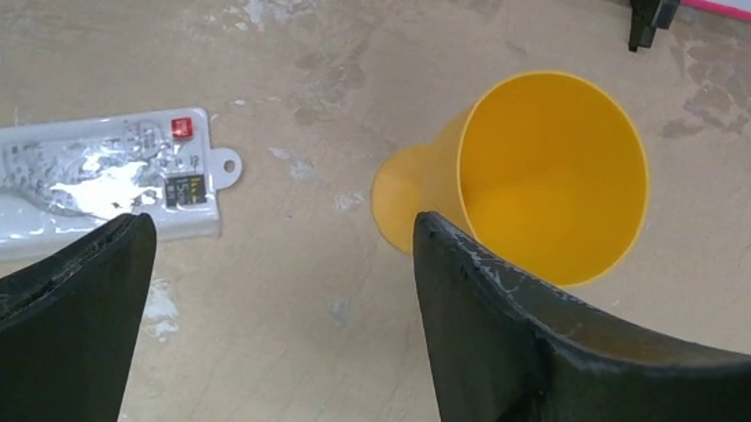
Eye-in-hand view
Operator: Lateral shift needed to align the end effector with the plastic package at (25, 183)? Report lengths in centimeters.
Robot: Something like 16.9 centimeters left.
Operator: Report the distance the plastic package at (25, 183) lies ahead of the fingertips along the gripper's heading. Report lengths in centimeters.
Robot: About 13.5 centimeters, forward only.
